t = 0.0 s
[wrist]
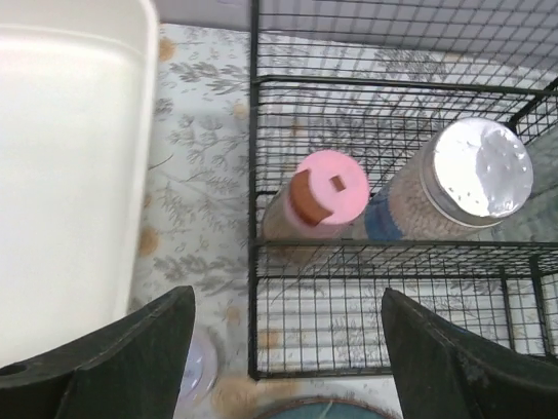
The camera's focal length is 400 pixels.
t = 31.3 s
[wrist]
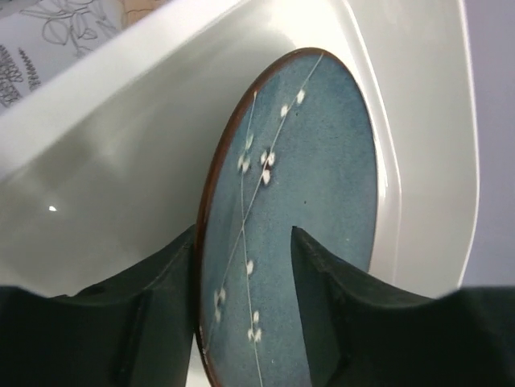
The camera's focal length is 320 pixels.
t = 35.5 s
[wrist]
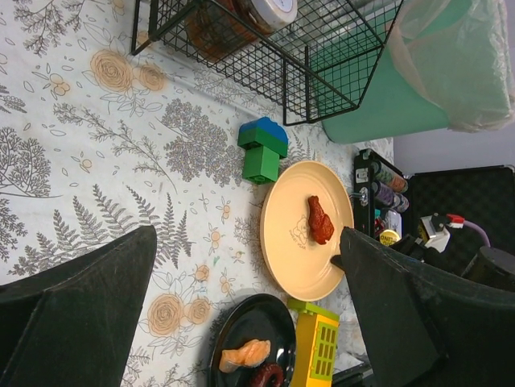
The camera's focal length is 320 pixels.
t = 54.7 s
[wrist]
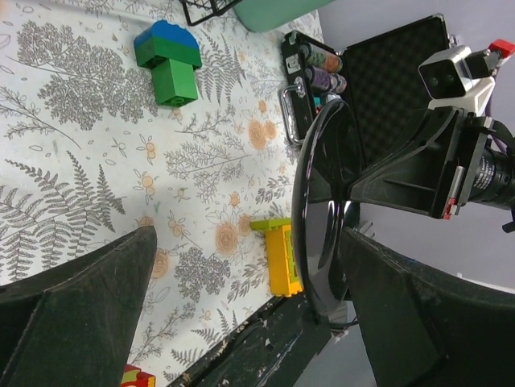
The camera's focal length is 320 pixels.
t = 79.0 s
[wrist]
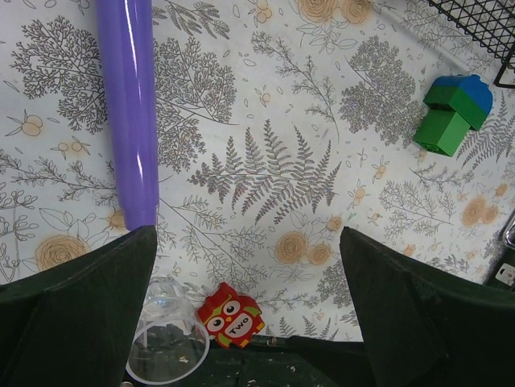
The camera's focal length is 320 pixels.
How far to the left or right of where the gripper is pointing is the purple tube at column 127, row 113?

Left: 8.2 cm.

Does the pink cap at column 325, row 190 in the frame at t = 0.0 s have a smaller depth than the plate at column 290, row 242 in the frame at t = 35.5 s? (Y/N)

Y.

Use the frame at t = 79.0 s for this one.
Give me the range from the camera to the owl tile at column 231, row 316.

About 31.9 cm.

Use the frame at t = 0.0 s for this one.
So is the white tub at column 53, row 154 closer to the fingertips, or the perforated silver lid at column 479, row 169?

The perforated silver lid.

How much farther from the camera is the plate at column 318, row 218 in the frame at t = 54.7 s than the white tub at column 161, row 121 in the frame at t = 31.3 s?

9.6 cm.

